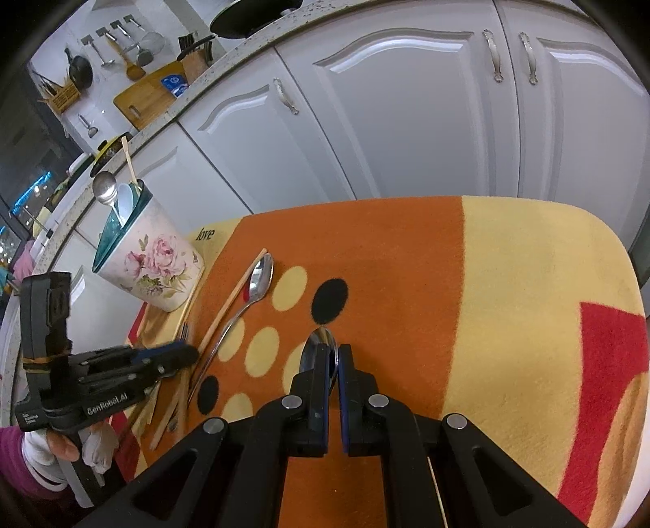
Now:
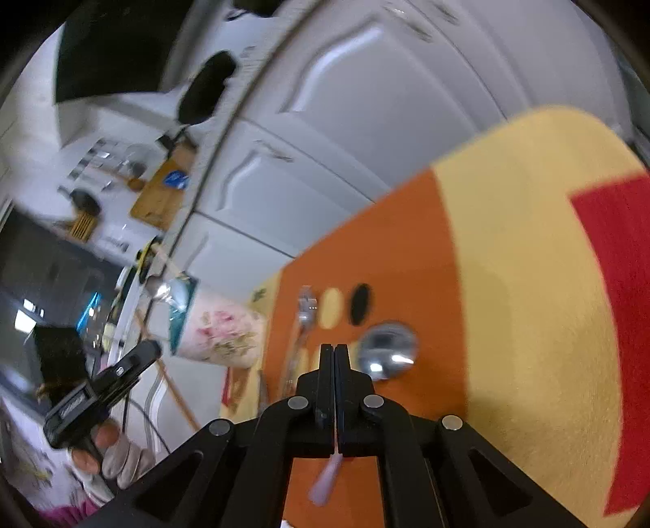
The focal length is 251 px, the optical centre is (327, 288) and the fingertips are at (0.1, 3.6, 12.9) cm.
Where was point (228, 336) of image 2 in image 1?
[159, 271]
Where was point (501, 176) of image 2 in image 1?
[528, 249]
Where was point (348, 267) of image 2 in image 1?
[325, 254]
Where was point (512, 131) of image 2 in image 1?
[549, 211]
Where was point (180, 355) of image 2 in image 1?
[102, 275]
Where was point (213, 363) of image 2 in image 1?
[131, 294]
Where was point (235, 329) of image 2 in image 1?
[169, 266]
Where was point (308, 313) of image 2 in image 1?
[258, 282]
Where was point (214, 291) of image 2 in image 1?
[162, 212]
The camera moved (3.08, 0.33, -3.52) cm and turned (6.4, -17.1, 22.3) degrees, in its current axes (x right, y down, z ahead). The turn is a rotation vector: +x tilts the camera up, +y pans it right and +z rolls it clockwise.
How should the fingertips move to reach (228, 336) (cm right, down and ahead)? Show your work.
In image 1: (159, 271)
Lens distortion: too large to triangulate
Estimated depth ~ 30.5 cm
Right of the camera ~ -12.9 cm
Down from the camera ~ 6.3 cm
Offset = (right, down, depth) - fingertips = (-12.9, 6.3, 30.5) - (0.1, 3.6, 12.9) = (-13.0, 2.7, 17.6) cm
Is that point where the fingertips would close? no
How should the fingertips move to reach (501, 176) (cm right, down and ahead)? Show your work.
In image 1: (528, 249)
Lens distortion: too large to triangulate
Estimated depth ~ 12.6 cm
Right of the camera ~ 11.8 cm
Down from the camera ~ -7.5 cm
Offset = (right, down, depth) - fingertips = (11.8, -7.5, 12.6) - (0.1, 3.6, 12.9) = (11.7, -11.1, -0.3) cm
Is that point where the fingertips would close? no
